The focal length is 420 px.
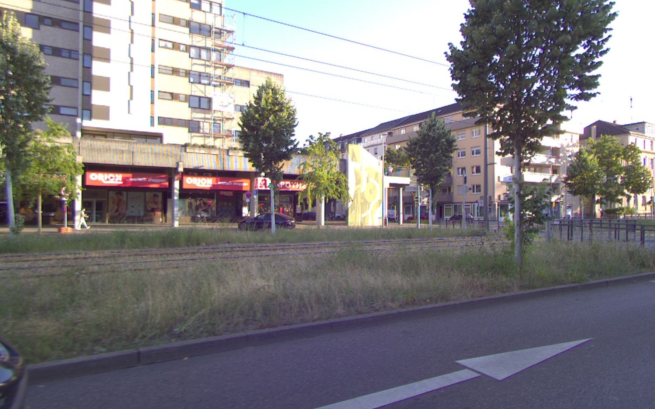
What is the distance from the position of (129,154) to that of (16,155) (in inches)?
753

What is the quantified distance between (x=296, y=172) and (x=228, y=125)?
67.5 feet

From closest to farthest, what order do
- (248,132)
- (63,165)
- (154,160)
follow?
(248,132) → (63,165) → (154,160)

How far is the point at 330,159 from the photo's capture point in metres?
36.3

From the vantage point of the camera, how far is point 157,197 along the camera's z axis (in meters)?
40.5

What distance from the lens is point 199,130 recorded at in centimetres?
4836

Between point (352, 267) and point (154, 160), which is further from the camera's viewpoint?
point (154, 160)

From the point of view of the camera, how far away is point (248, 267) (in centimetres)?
727

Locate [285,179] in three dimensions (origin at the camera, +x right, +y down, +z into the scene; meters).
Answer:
(-4.14, -2.33, 41.30)

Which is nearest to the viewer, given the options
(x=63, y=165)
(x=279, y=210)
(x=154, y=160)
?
(x=63, y=165)

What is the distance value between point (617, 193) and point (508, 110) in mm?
84737

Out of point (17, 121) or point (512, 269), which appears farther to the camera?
point (17, 121)

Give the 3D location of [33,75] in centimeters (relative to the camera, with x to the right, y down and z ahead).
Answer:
(-972, -411, 1391)

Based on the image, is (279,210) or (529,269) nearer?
(529,269)

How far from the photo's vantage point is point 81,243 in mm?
13550

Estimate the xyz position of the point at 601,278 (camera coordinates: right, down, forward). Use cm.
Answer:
(510, 133, 776)

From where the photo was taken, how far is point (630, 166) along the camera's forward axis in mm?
38142

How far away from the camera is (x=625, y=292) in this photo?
7.00 metres

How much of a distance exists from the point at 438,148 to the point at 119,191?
97.4ft

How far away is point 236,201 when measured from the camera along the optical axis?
4463 cm

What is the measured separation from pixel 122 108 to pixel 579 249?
42652 mm

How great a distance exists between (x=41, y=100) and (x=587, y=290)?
55.8ft

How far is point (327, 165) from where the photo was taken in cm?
4209
